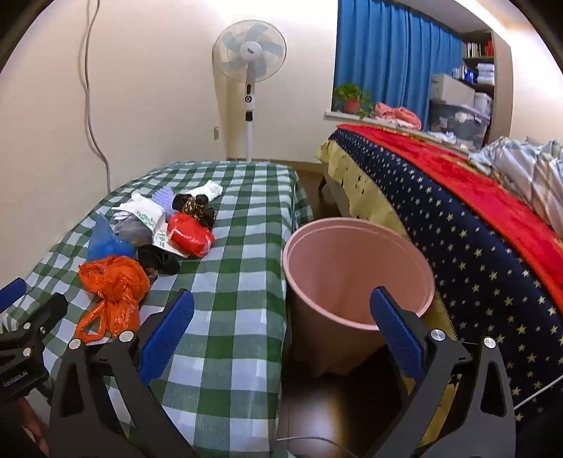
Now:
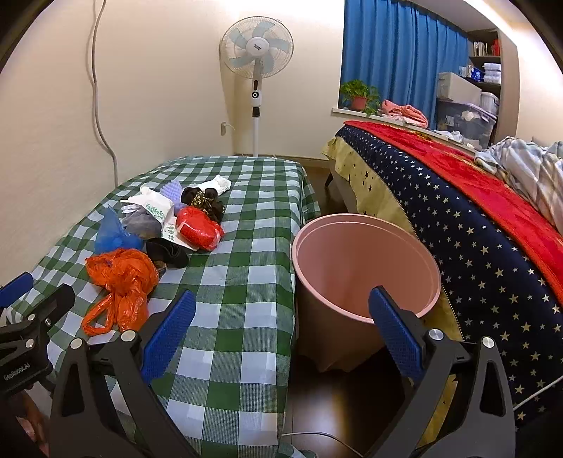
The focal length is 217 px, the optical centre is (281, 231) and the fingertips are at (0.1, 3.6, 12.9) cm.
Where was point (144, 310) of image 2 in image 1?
[136, 318]
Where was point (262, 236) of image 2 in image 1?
[252, 242]
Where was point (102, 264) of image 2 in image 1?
[95, 271]
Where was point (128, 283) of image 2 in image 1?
[120, 291]
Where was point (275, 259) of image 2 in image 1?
[265, 266]
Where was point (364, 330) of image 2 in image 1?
[356, 335]
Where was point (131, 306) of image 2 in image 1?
[122, 314]
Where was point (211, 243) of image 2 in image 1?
[202, 249]
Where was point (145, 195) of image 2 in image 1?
[136, 202]
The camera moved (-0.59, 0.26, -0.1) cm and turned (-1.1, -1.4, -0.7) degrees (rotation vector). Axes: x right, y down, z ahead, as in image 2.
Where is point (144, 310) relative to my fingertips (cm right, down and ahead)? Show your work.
Match in image 1: (136, 318)
Lens distortion: too large to triangulate
Depth ~ 17.9 cm
Right of the camera ~ -14.0 cm
Down from the camera ~ 8.2 cm
Offset = (right, down, depth) - fingertips = (-14.0, 8.2, 17.9) - (0.1, 3.6, 12.9) = (-14.1, 4.6, 5.0) cm
Between the fingers? no
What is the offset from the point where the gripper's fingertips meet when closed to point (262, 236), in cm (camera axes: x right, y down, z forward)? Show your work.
Match in image 1: (252, 242)
Lens distortion: small
Corrected for the turn = (252, 242) rotated by (1.1, 1.4, 0.7) degrees = (257, 237)
Shift in x = 257 - 262 = -5 px, too small to triangulate
Depth ~ 31.6 cm
Right of the camera = (x - centre x) * depth / focal length = (262 - 281) * 31.6 / 217 = -2.8 cm
Down from the camera = (y - centre y) * depth / focal length = (236 - 231) * 31.6 / 217 = 0.7 cm
Offset = (right, down, depth) - fingertips = (-2.8, 0.7, 31.6) - (0.1, 3.6, 12.9) = (-2.9, -2.9, 18.7) cm
Between the fingers? no
